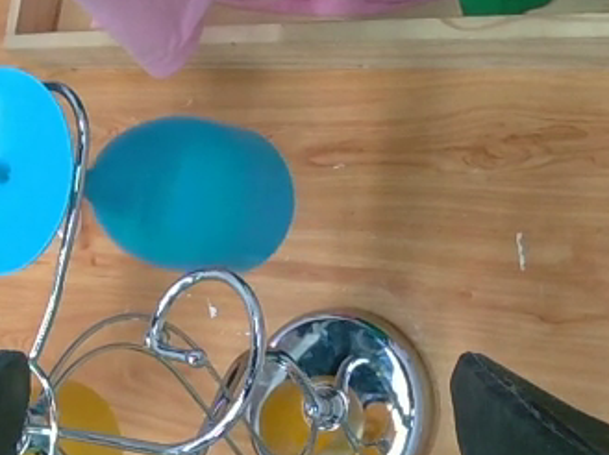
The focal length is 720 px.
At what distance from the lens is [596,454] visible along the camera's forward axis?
0.092 m

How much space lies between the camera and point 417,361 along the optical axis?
1.671 ft

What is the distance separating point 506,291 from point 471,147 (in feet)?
0.355

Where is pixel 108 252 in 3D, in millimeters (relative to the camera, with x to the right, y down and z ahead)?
(-184, 24, 667)

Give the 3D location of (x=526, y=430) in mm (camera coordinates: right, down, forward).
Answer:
(34, 31, 109)

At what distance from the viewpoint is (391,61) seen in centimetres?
56.0

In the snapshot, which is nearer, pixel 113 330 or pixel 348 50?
pixel 348 50

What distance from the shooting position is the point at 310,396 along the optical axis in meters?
0.500

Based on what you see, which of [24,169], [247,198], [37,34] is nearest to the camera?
[24,169]

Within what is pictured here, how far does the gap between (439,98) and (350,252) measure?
0.132m

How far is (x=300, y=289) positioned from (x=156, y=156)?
28.1 cm

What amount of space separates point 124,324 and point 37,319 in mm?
110

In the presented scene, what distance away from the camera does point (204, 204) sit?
1.027 ft

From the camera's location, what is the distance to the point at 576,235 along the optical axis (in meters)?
0.489

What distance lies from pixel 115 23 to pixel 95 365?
341 mm

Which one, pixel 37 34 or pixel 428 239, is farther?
pixel 37 34

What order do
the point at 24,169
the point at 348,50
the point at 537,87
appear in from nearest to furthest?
1. the point at 24,169
2. the point at 537,87
3. the point at 348,50

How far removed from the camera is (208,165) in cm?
31.6

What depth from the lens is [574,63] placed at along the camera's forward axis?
19.78 inches

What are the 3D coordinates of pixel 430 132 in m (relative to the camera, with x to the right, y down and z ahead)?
(0.093, -0.070, 0.549)

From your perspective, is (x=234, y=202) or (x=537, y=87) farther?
(x=537, y=87)

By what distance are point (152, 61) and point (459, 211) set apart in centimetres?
23.8

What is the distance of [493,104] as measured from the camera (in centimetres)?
53.2
